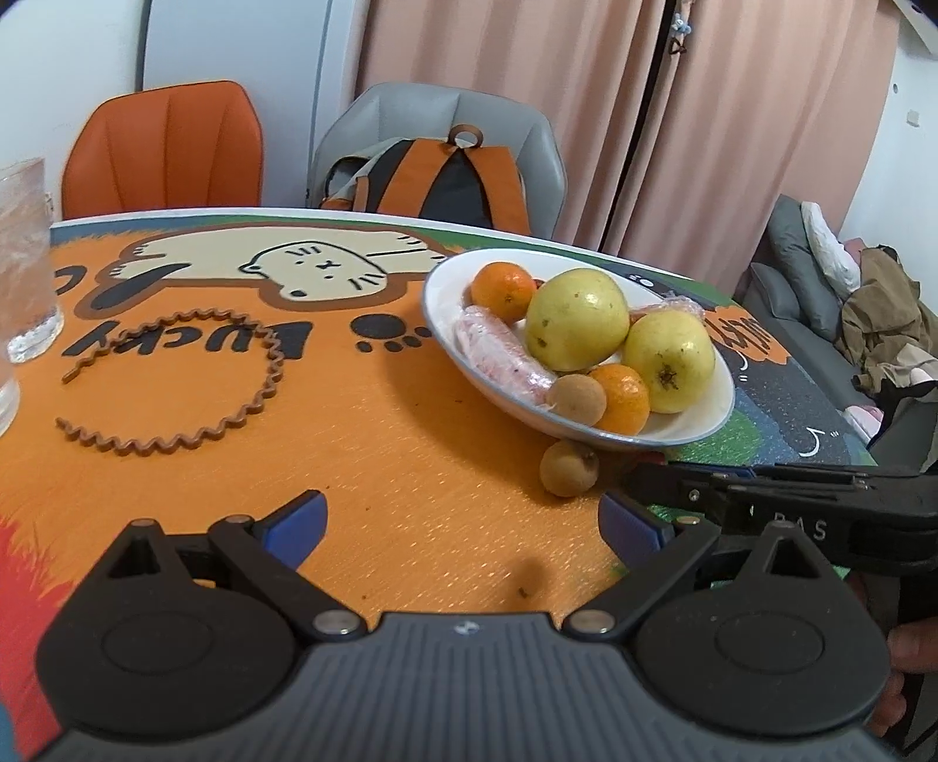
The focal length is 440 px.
(1) Planning a pinch grasp: is the small brown fruit near (568, 464) narrower than the 1.3 centimetres finger gap? Return a boolean.
Solution: false
(2) I need to know which is nearer the camera, the orange near (626, 414) or the white plate.
Solution: the orange
